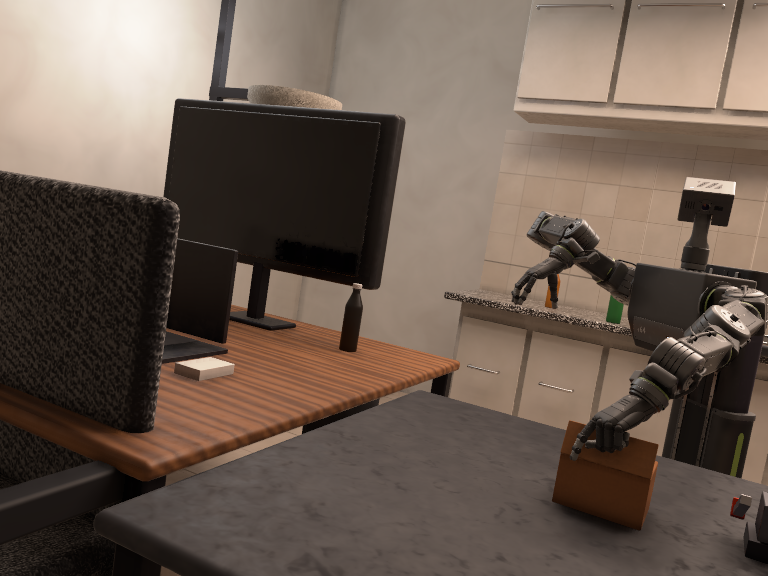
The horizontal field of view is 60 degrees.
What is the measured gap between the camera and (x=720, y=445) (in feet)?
5.832

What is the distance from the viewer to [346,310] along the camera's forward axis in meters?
2.427

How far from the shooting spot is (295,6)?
4694 millimetres

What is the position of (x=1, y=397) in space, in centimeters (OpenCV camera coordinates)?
(-80.8, 23.1, 140.8)

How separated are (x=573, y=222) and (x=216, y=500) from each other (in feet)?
3.608

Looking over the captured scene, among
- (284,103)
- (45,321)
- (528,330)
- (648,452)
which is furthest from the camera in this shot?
(528,330)

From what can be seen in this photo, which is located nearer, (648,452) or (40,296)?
(648,452)

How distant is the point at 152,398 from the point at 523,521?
29.61 inches

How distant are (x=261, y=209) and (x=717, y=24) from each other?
2.360 meters

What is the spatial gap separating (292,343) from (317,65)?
127.24 inches

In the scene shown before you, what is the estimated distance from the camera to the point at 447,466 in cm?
126.8

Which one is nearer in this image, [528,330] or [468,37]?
[528,330]

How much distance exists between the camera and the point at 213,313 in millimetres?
2118

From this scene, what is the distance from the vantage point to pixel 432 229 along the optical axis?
4872 mm

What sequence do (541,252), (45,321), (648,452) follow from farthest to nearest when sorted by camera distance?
(541,252) > (45,321) > (648,452)

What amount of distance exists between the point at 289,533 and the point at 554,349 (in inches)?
106.41

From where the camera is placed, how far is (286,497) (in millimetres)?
1023

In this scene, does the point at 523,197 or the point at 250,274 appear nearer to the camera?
the point at 523,197

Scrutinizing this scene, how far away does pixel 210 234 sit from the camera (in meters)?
2.776

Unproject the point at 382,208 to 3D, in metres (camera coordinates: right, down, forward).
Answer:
(-0.005, -0.291, 2.436)

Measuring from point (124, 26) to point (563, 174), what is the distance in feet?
8.318

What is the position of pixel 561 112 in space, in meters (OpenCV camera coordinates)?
(0.951, -0.940, 3.570)

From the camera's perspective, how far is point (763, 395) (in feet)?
9.843
